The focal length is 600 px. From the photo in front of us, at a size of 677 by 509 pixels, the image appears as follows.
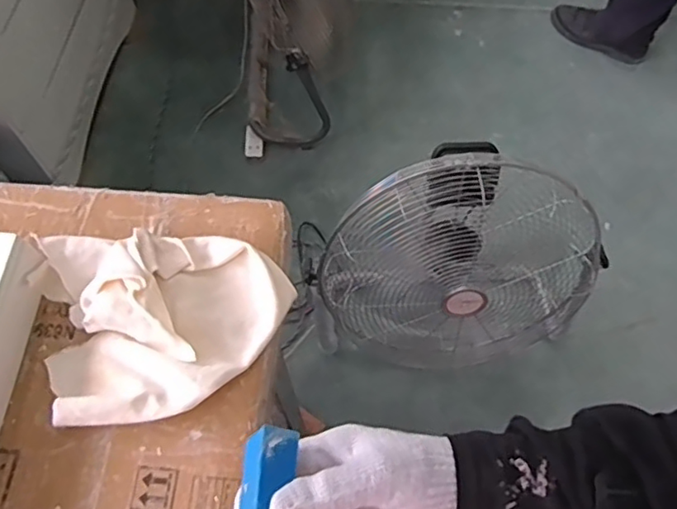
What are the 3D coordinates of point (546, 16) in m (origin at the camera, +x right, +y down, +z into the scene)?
(0.591, -0.676, 1.698)

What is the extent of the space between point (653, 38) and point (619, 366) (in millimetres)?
924

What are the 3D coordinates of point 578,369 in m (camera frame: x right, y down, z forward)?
(0.499, 0.240, 1.242)

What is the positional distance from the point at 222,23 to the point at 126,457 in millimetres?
1494

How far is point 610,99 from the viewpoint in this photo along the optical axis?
154.9 centimetres

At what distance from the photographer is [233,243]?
20.71 inches

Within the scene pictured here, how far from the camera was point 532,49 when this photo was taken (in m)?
1.65

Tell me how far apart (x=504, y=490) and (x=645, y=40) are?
162.8 centimetres

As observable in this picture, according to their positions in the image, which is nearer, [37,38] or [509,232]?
[509,232]

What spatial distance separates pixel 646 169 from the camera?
145.9 centimetres

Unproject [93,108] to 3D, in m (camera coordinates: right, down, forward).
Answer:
(-0.607, -0.362, 1.481)

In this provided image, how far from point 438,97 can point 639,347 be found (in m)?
0.79

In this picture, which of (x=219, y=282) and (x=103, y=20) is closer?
(x=219, y=282)

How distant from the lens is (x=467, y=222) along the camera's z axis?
3.624ft

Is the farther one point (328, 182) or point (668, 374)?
point (328, 182)

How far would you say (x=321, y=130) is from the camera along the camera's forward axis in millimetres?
1482

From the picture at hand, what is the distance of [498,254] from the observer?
112.4 centimetres

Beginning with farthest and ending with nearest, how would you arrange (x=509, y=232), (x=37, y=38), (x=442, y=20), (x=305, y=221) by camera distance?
(x=442, y=20) > (x=305, y=221) > (x=37, y=38) > (x=509, y=232)

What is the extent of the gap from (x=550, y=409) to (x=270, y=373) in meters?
0.85

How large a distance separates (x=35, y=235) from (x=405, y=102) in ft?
3.95

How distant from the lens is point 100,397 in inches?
18.45

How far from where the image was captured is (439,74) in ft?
5.35

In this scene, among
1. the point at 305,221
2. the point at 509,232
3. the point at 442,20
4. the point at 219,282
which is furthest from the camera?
the point at 442,20
